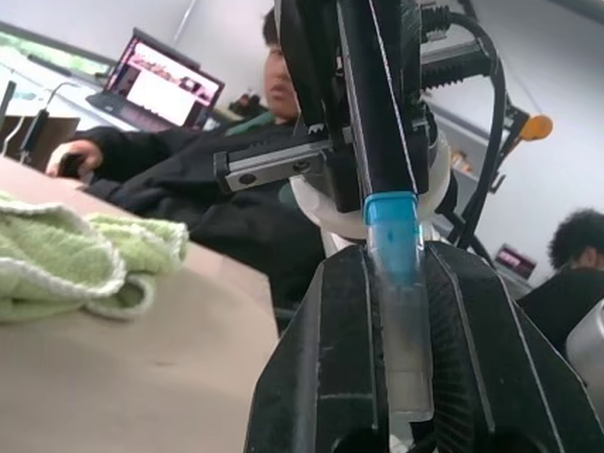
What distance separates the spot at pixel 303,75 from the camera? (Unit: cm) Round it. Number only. 17
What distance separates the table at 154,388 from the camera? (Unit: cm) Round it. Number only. 37
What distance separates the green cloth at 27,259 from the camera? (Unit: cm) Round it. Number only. 38
